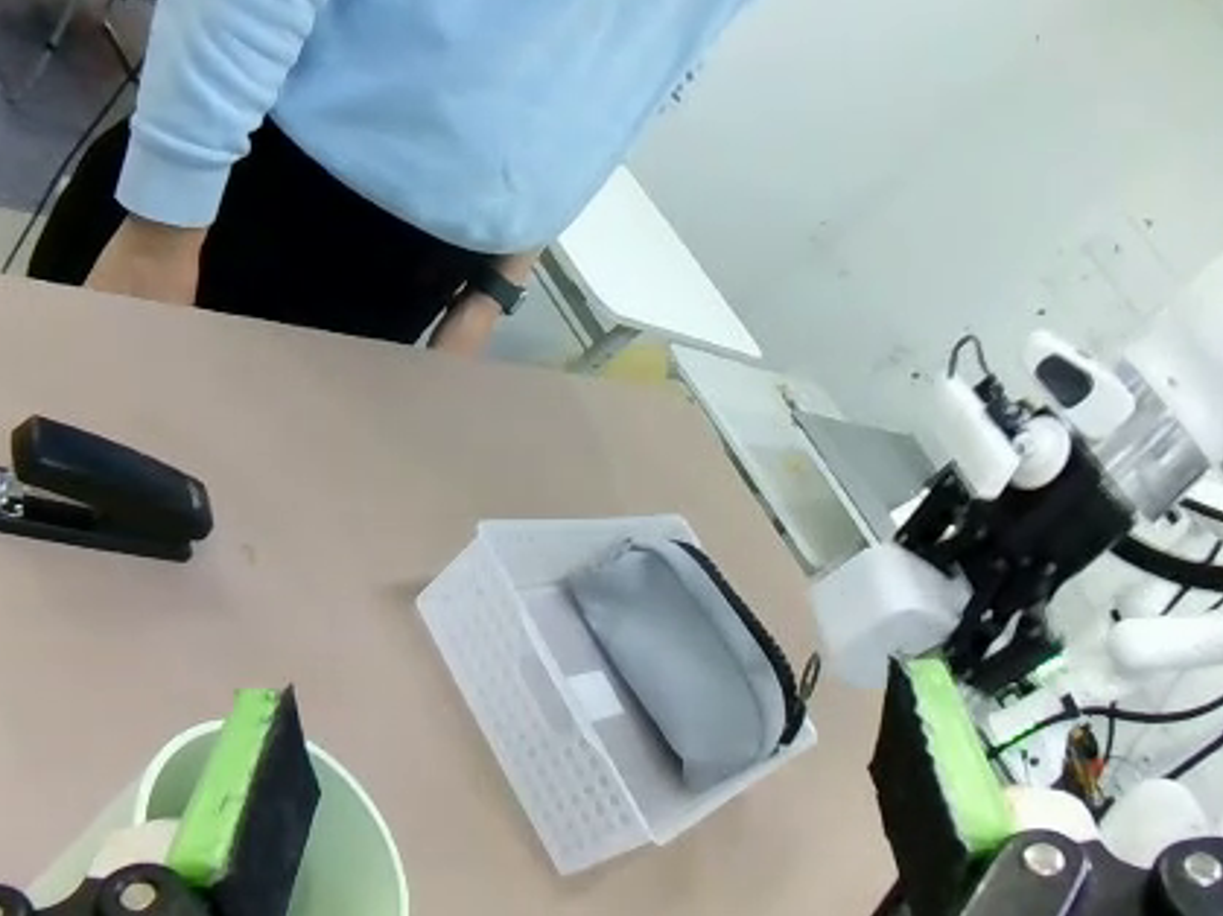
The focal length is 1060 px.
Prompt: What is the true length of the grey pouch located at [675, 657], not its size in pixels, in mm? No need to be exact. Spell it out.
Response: one hundred eighty-four millimetres

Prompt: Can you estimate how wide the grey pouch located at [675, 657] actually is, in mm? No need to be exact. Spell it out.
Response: one hundred eight millimetres

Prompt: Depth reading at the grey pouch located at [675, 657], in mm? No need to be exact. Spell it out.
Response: seven hundred thirty-eight millimetres

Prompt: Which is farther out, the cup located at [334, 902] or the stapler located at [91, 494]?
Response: the stapler

